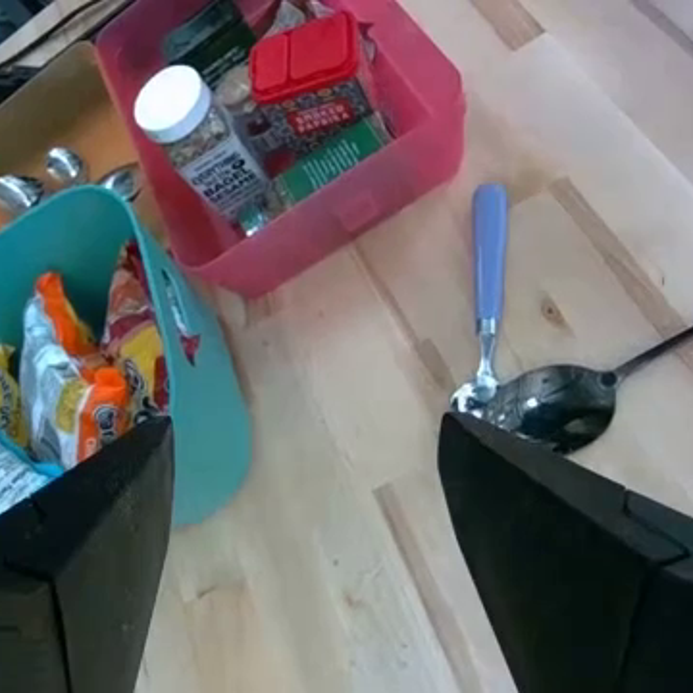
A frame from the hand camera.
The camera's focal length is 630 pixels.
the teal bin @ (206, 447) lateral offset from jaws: 39 millimeters to the left
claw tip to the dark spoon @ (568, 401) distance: 236 millimeters
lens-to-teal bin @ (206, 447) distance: 328 millimeters
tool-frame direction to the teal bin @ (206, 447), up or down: down
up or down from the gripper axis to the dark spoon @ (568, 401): down
